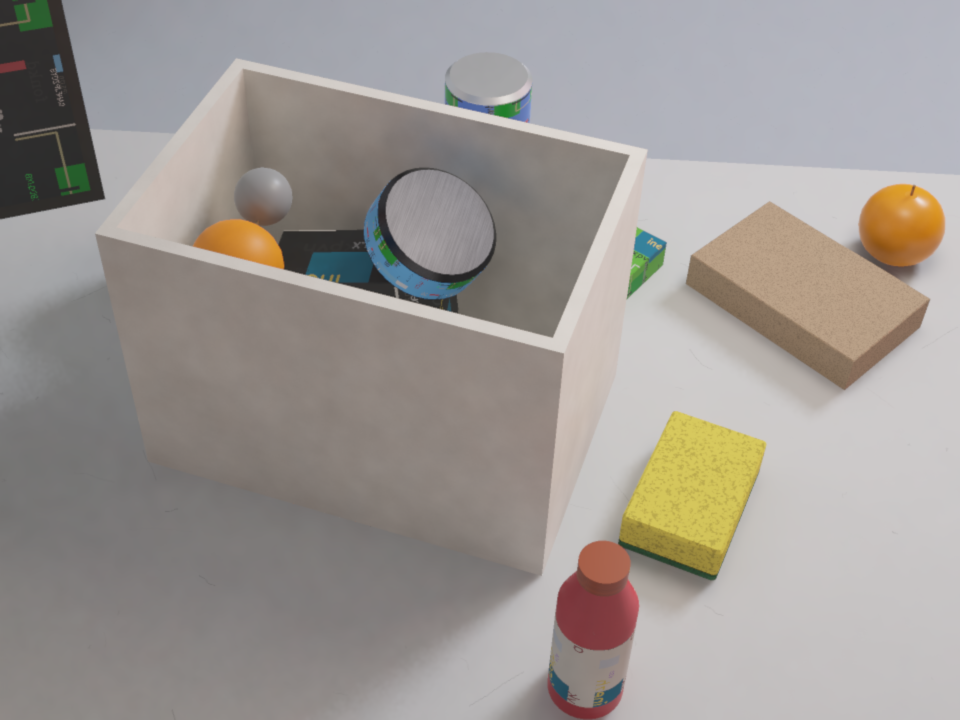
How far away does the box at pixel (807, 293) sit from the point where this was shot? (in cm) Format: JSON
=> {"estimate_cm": 109.9}
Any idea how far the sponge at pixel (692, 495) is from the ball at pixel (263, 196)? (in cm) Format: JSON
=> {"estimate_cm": 35.8}
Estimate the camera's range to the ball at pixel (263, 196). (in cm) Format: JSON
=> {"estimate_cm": 93.2}
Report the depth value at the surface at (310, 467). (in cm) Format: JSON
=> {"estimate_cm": 94.6}
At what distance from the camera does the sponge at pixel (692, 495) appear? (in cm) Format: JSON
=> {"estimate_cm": 95.6}
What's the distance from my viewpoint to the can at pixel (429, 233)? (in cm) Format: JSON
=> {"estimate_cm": 90.1}
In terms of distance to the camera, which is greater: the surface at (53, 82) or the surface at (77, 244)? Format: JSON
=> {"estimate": "surface at (77, 244)"}
